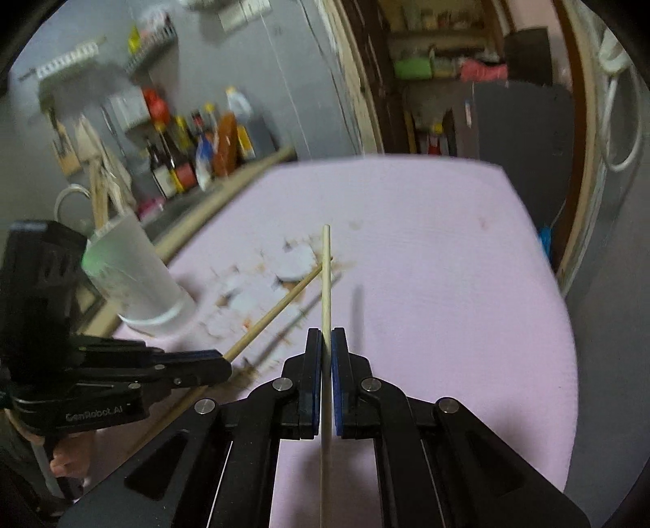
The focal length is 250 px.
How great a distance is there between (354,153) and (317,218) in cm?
45.9

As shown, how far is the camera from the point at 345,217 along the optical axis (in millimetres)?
287

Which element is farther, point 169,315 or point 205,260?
point 205,260

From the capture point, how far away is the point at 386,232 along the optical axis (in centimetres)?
24.6

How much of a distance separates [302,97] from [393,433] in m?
0.750

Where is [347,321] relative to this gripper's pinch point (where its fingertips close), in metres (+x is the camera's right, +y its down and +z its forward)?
(0.017, 0.000, 0.050)

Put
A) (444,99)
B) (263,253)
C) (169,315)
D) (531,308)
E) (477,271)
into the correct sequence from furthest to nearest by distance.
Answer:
(444,99)
(263,253)
(169,315)
(477,271)
(531,308)

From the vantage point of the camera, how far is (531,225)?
19.2cm

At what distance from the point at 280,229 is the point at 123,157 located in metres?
0.835

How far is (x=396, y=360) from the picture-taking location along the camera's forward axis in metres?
0.145

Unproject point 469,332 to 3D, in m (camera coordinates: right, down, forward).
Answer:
(0.097, 0.040, 0.141)

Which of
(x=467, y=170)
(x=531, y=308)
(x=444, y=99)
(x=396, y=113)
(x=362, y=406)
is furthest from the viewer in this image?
(x=444, y=99)

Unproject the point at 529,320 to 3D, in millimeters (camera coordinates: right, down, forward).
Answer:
(143, 34, 126)

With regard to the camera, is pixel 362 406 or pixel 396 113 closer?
pixel 362 406

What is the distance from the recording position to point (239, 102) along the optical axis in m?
0.568

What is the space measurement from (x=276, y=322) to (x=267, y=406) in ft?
0.446

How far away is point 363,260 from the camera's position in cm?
22.6

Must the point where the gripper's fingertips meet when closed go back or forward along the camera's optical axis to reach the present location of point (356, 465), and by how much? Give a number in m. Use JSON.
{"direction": "back", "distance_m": 0.026}

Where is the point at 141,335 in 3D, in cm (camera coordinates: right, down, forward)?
(-21.9, 7.8, 23.7)

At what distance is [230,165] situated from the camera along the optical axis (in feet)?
2.150

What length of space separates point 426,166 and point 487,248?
8.18 inches

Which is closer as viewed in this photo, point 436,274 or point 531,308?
point 531,308

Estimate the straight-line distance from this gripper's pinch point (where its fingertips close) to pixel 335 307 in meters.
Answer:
0.066

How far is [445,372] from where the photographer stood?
12.8cm

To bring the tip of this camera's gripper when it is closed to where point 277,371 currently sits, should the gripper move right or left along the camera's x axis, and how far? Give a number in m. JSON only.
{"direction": "left", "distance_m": 0.033}

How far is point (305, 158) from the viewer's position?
0.718m

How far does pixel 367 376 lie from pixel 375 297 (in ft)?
0.364
